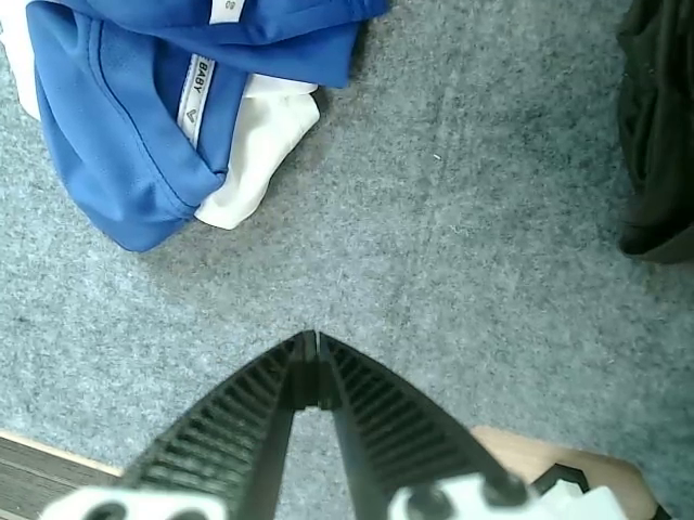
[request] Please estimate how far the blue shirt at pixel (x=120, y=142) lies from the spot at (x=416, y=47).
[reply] 14.2 centimeters.
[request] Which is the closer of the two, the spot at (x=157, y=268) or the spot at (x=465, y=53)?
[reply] The spot at (x=465, y=53).
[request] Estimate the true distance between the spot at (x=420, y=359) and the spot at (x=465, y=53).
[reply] 15.0 centimeters.
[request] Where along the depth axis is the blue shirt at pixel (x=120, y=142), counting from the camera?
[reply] 21.6 centimeters.
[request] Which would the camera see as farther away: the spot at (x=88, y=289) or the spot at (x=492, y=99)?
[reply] The spot at (x=88, y=289).
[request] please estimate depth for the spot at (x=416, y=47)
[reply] 23.0 centimeters.
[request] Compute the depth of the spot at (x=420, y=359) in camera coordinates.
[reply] 25.3 centimeters.
